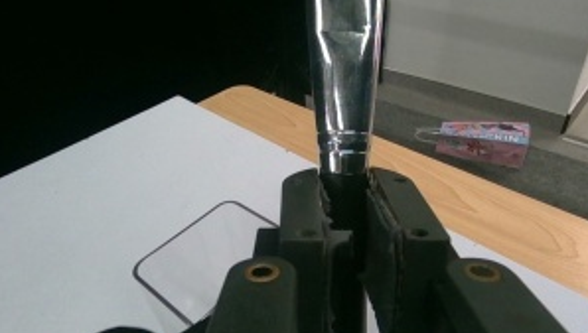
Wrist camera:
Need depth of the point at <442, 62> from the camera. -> 1702 mm.
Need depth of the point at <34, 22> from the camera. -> 850 mm.
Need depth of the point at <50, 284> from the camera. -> 317 mm.
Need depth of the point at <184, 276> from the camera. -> 211 mm.
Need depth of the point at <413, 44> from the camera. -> 1753 mm.
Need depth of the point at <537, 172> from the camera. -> 1364 mm.
